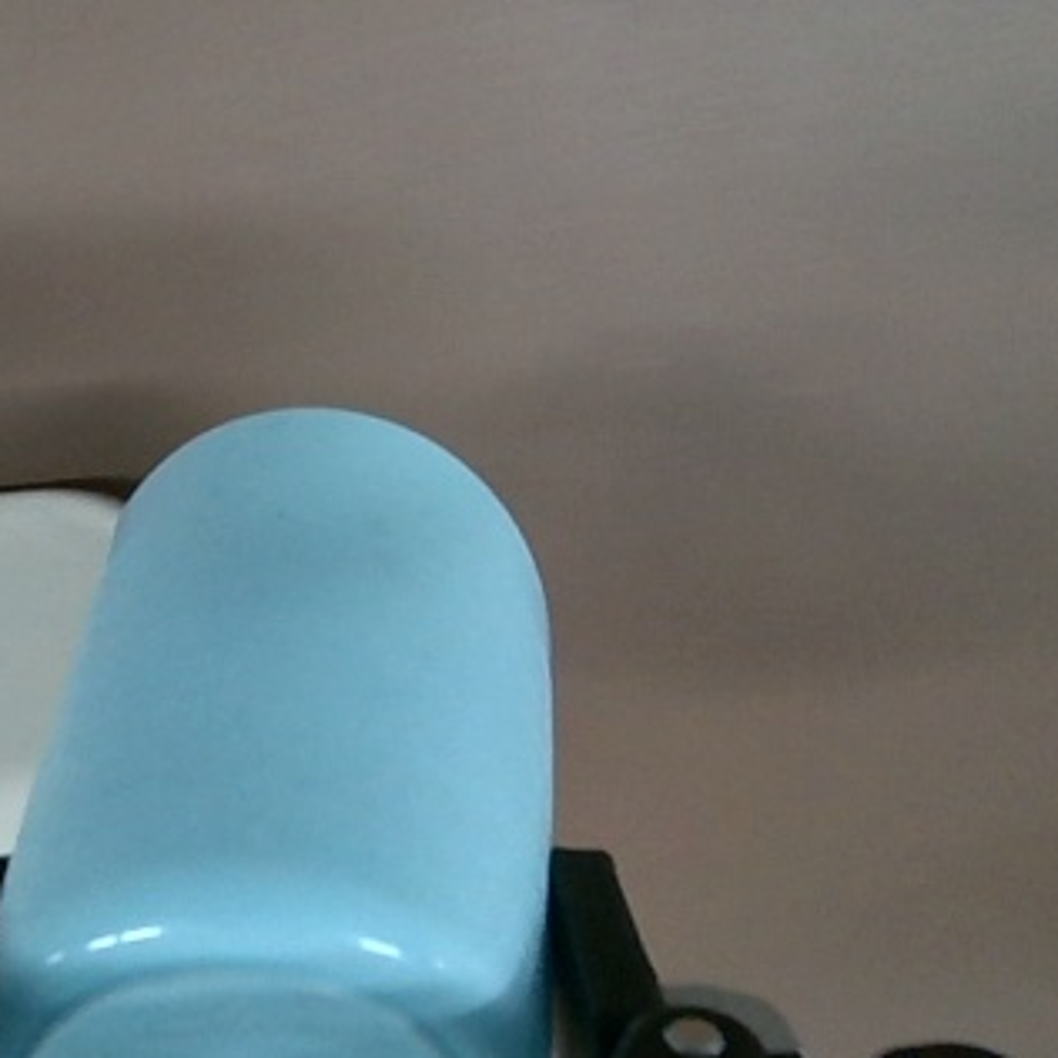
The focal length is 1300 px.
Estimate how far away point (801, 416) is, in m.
0.30
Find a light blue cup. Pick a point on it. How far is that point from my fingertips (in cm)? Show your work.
Where the fingertips would meet: pixel (287, 910), depth ≈ 16.4 cm
Light blue cup: pixel (266, 972), depth ≈ 11.5 cm
Ahead = object depth - fingertip depth = 11.5 - 16.4 = -4.9 cm
Right of the fingertips ≈ 0.1 cm
Down from the fingertips ≈ -1.3 cm
Distance = √(ahead² + right² + down²) = √((-4.9)² + 0.1² + (-1.3)²) = 5.1 cm
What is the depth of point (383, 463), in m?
0.19
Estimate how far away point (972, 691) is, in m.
0.32
